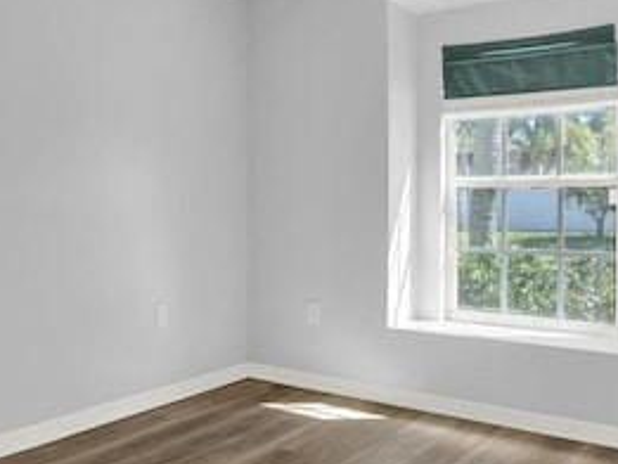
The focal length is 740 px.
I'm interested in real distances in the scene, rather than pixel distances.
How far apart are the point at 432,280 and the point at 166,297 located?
1.61 metres

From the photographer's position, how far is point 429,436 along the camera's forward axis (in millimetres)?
3884

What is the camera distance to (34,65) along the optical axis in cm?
332

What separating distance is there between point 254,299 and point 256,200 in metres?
0.65

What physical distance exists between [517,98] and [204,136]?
180 centimetres

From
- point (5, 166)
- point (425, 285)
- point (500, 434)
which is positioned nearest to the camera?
point (5, 166)

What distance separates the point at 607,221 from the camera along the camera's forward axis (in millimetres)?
4308

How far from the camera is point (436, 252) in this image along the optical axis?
185 inches

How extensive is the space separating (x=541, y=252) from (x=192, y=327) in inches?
79.8

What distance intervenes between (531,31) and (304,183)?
1539 mm

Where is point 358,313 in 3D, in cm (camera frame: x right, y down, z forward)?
(27, 48, 456)

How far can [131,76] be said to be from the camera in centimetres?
393

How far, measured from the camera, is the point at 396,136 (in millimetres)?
4513

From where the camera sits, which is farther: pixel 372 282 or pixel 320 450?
pixel 372 282

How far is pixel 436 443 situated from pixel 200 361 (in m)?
1.47

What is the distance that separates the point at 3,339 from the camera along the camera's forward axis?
3230mm

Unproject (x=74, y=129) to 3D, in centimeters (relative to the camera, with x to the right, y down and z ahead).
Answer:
(-118, -52, 358)

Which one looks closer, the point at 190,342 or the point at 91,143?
the point at 91,143

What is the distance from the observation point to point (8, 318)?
325 cm

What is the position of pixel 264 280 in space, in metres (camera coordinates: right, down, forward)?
(-0.31, 0.31, 4.88)

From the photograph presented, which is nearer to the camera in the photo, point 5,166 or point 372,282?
point 5,166

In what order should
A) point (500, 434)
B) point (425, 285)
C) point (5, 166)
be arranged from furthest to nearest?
point (425, 285) → point (500, 434) → point (5, 166)

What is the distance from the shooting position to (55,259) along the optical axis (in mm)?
3488
